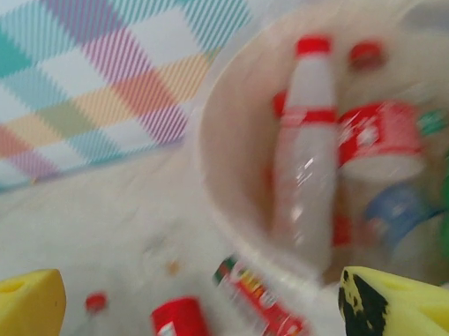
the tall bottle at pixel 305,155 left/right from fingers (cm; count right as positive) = +8.9
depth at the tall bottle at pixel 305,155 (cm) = 28.8
